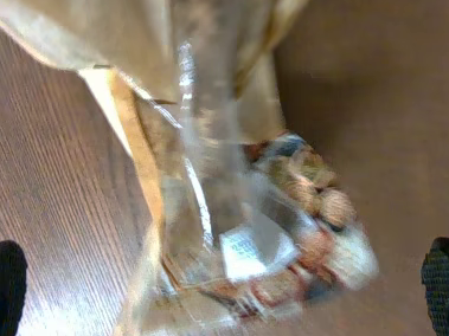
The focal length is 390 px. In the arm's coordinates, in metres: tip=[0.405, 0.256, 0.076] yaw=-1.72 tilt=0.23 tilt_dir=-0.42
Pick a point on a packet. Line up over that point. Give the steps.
Packet: pixel (214, 150)
Where the gripper would land: (228, 183)
Gap right in the picture ≈ -0.005 m
Gap up in the picture ≈ 0.012 m
Picture right, in the arm's axes = (cos(yaw), sin(yaw)) = (cos(-1.72), sin(-1.72)) = (-0.149, -0.989)
Picture up, in the arm's axes = (-sin(yaw), cos(yaw)) = (0.989, -0.149)
Move = gap right × picture right + gap up × picture up = -0.005 × (-0.149, -0.989) + 0.012 × (0.989, -0.149) = (0.013, 0.003) m
Target = tip + move = (0.405, 0.256) + (0.013, 0.003) = (0.418, 0.259) m
Distance to move = √(0.013² + 0.003²) = 0.013 m
Lined up already (within 0.02 m)? 0.013 < 0.02, so yes
